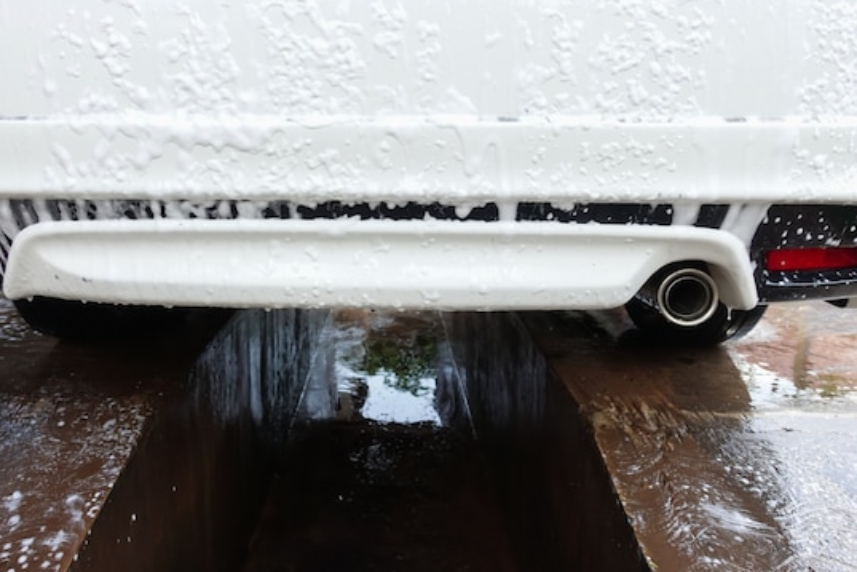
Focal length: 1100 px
Input: Depth of the exhaust pipe at (683, 296) from the viewer? [meters] Leave out the unit.
Output: 1.69
Input: Checking: how far is the spot at (371, 256) from my camera right now? [meters] Leave out the unit.
Output: 1.53
Input: How long would a straight line from the exhaust pipe at (683, 296) to the spot at (117, 112) be? [meters] Leave out the unit.
Output: 0.89
Input: Let me know the depth of the spot at (117, 112). [meters] Leave out the unit.
Output: 1.50
Input: Depth reading at the spot at (128, 0)? [meters] Leave out the unit.
Output: 1.49
Input: How far from the camera would you say the spot at (345, 274) is? [meters] Leave out the unit.
Output: 1.53
